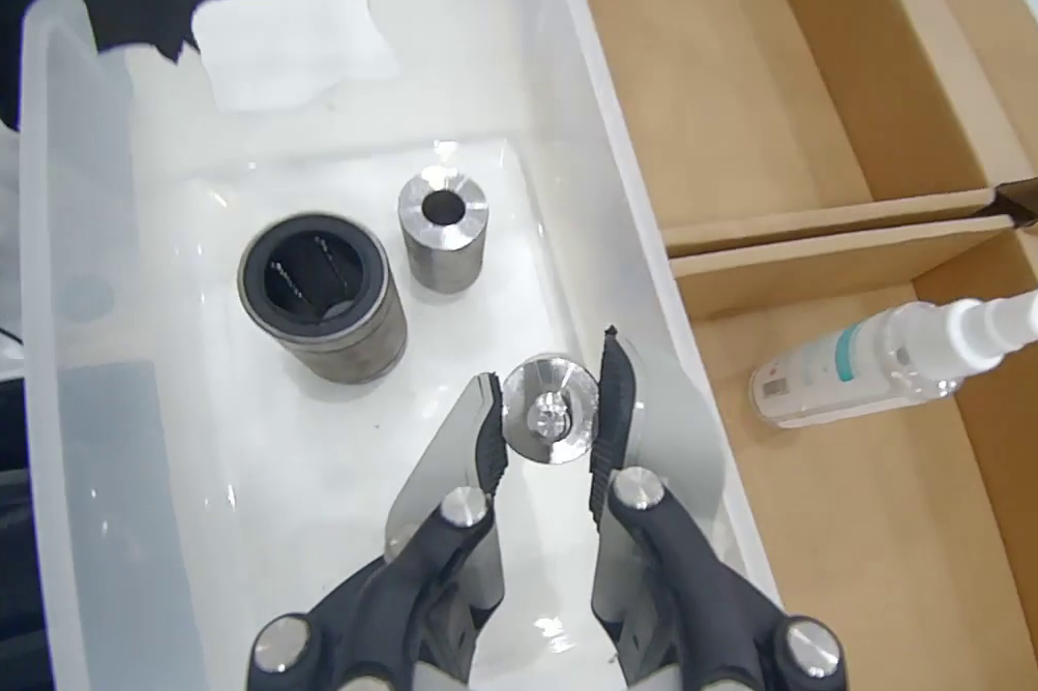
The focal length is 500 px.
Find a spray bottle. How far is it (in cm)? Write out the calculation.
Pixel: (887, 356)
Edges: (898, 307), (924, 402)
Size in the image = √((924 − 898)² + (402 − 307)²) = 98 px
Actual size ≈ 3.8 cm
Depth = focal length × actual size ÷ size in the image = 500 × 3.8 ÷ 98 = 19.4 cm
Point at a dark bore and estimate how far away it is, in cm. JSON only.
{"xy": [444, 208], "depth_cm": 21.5}
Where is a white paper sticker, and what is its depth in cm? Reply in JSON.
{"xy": [286, 58], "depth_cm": 19.6}
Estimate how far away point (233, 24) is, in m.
0.176
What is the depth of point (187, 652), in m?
0.193
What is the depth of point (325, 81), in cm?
21.3
